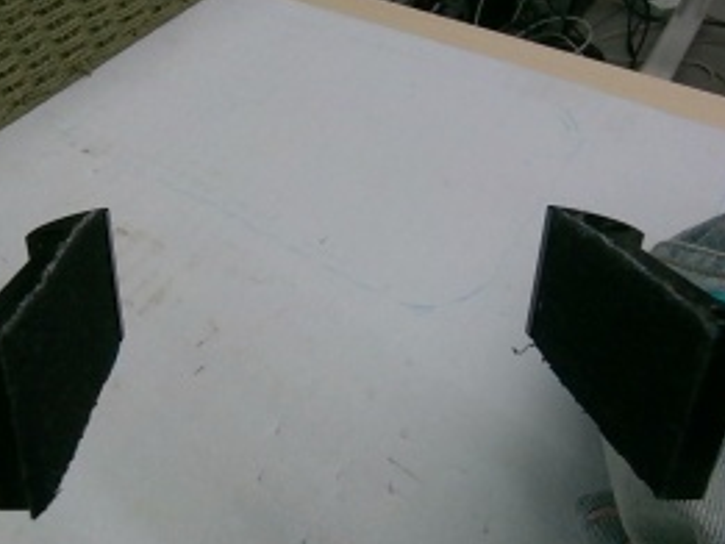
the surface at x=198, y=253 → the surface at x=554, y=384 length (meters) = 0.167
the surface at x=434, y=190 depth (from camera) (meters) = 0.320
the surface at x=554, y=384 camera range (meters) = 0.249
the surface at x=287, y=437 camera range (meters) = 0.227
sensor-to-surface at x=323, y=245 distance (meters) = 0.292
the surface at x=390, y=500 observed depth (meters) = 0.214
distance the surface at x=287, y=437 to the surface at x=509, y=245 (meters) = 0.141
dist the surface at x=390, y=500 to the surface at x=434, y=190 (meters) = 0.164
